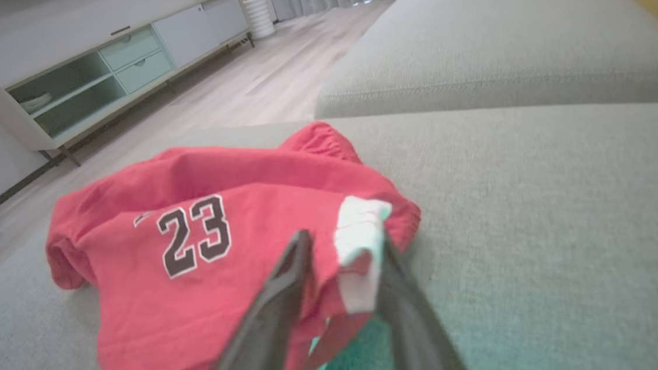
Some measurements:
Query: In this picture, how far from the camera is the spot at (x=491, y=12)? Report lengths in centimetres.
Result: 51.9 cm.
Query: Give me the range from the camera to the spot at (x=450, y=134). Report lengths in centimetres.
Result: 24.8 cm.
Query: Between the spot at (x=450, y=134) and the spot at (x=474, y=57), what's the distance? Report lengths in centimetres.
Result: 26.1 cm.
